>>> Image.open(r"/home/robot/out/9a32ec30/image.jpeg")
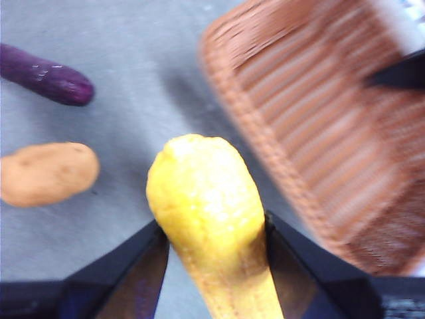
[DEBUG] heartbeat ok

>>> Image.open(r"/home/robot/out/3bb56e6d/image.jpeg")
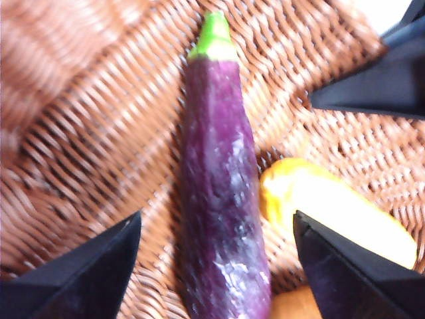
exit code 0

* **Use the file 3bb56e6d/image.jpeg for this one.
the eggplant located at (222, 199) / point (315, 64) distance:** 0.084m
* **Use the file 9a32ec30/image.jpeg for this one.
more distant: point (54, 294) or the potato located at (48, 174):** The potato located at (48, 174)
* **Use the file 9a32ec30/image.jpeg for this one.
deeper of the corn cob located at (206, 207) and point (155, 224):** Point (155, 224)
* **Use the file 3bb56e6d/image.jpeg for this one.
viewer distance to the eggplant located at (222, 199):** 0.114m
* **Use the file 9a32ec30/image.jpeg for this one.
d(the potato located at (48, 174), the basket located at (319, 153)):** 0.309m
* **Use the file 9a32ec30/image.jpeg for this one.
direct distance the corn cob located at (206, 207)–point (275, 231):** 0.043m
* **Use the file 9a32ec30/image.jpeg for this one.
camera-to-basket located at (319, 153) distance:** 0.392m
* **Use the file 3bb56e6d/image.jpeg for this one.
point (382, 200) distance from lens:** 0.171m
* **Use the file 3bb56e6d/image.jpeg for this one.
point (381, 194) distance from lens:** 0.170m
